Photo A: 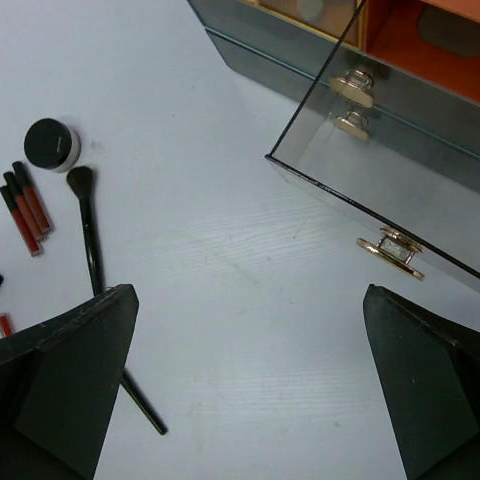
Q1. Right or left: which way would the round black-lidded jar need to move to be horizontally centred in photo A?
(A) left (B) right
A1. B

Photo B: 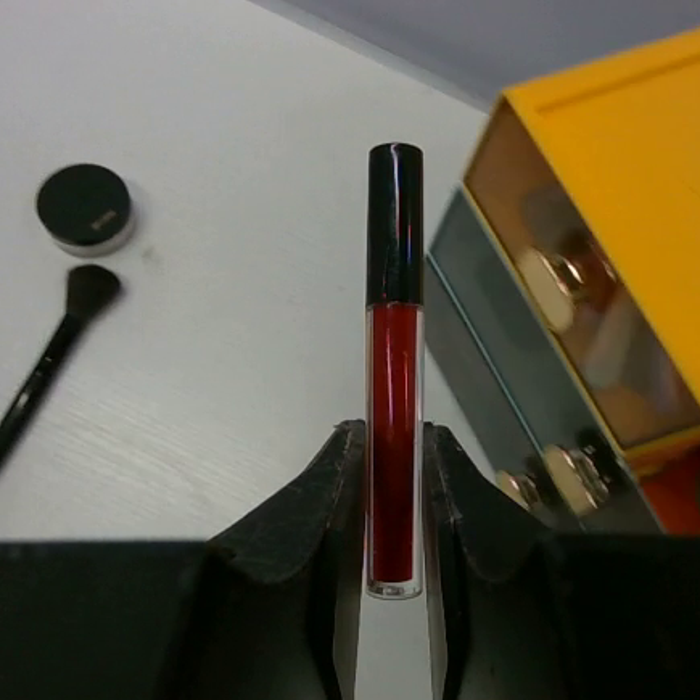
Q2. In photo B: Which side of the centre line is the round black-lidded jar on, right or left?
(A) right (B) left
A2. B

